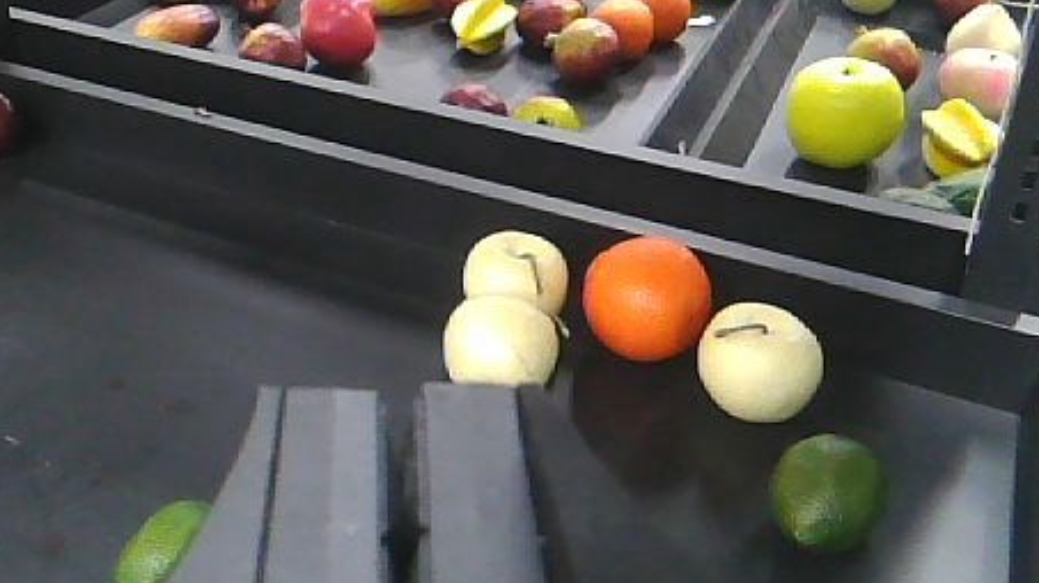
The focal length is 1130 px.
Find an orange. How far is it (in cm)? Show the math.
Pixel: (647, 288)
Edges: (587, 319), (706, 279)
Apparent size = √((706 − 587)² + (319 − 279)²) = 126 px
Physical size ≈ 9.1 cm
Distance = focal length × physical size ÷ apparent size = 1130 × 9.1 ÷ 126 = 81.6 cm
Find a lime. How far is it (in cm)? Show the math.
Pixel: (831, 487)
Edges: (829, 434), (829, 552)
Apparent size = 552 − 434 = 118 px
Physical size ≈ 6.9 cm
Distance = focal length × physical size ÷ apparent size = 1130 × 6.9 ÷ 118 = 66.1 cm
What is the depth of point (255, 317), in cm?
90.8
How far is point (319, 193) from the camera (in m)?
1.030
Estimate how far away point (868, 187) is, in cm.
108.9
